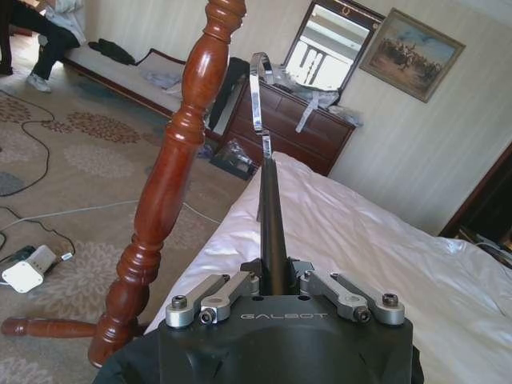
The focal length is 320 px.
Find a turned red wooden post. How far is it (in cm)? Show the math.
Position in the image: (161, 202)
Opposite edges: (149, 176), (184, 188)
Span in the image = sqrt((184 - 149)**2 + (188 - 176)**2) = 37 px
Actual span ~ 8.0 cm
Depth = focal length * actual span / span in the image = 320 * 8.0 / 37 = 69.2 cm
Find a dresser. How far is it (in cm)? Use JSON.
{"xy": [317, 147], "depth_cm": 318.6}
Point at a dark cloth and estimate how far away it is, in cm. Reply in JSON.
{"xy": [106, 47], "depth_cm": 345.4}
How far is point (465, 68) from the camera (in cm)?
318.1
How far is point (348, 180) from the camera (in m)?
3.73
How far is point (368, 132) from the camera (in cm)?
353.1
